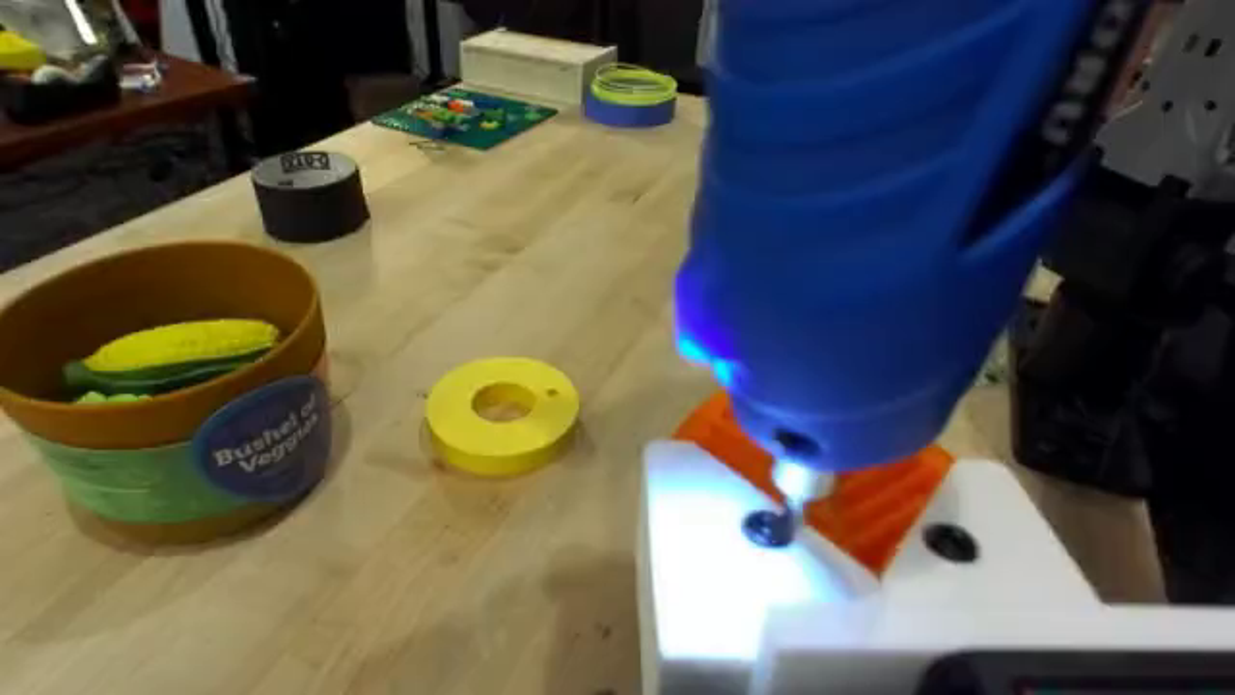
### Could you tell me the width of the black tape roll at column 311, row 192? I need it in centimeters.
About 8.4 cm.

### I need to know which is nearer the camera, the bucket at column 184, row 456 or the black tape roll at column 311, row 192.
The bucket is closest.

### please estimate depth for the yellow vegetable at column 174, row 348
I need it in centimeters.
Roughly 34.5 cm from the viewpoint.

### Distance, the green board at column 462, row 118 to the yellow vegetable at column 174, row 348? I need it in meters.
About 0.560 m, straight-line.

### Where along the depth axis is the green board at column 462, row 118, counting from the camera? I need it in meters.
0.831 m, roughly.

